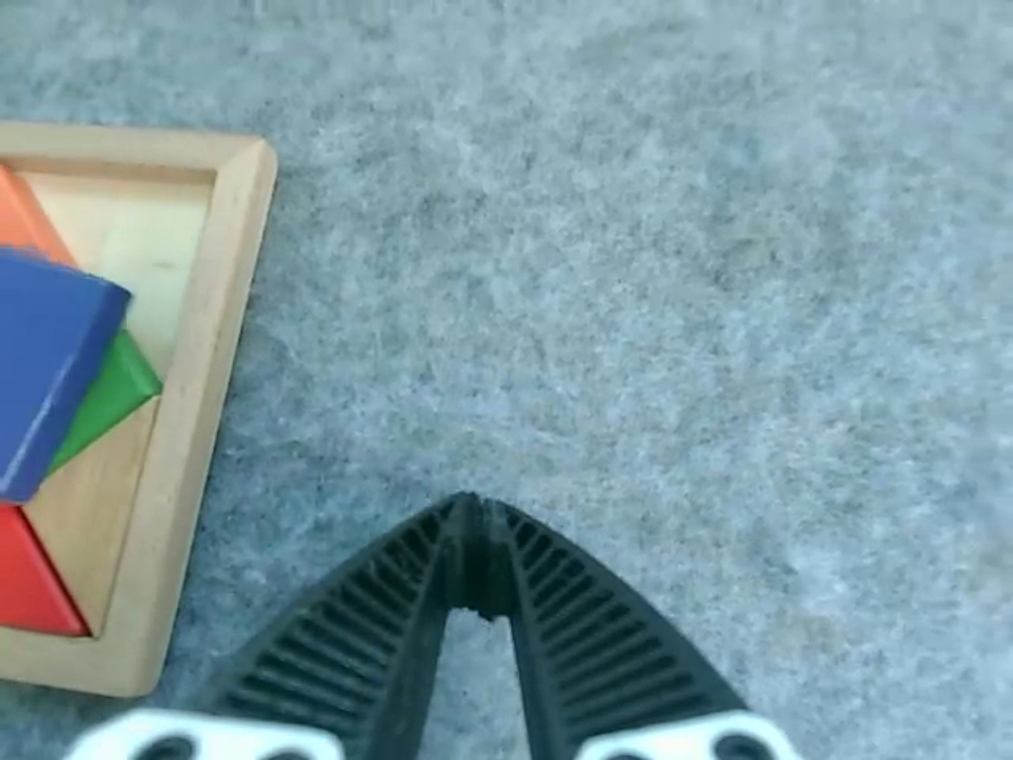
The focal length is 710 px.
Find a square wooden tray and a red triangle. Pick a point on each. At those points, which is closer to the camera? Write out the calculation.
Square wooden tray: at (160, 209), depth: about 16.8 cm
Red triangle: at (37, 602), depth: about 13.9 cm
Depths: 13.9 < 16.8
Closer: red triangle
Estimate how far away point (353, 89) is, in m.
0.175
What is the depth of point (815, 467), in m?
0.144
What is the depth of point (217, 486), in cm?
15.2
